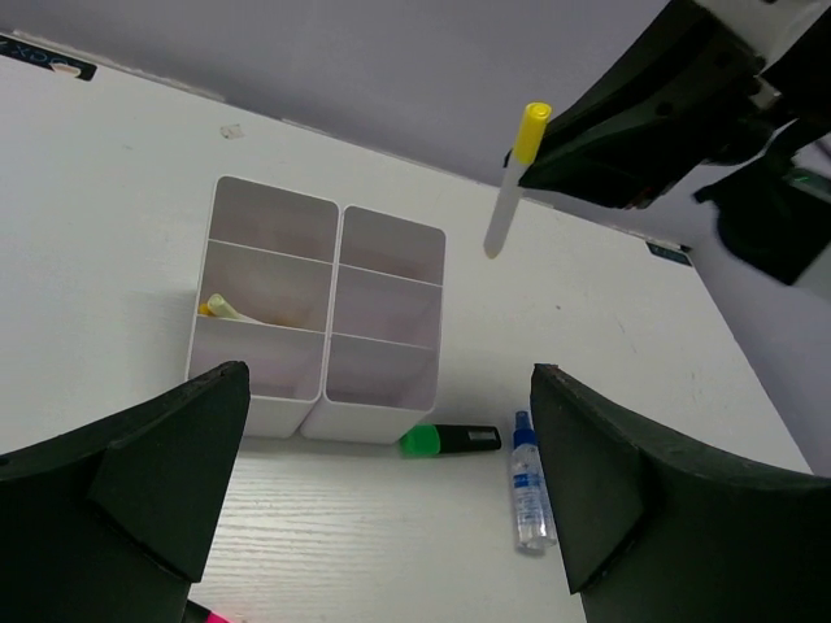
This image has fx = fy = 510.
Where in the image do you see a yellow cap, and how far from the camera (in cm)? Format: JSON
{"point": [530, 133], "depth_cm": 24.8}
How far off is the white divided tray at pixel (377, 413) from the hand's fingertips? [cm] Format: JSON
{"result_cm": 25.4}
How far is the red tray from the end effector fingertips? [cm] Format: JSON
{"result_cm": null}
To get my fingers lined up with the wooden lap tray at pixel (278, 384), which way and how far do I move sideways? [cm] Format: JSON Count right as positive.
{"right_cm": null}
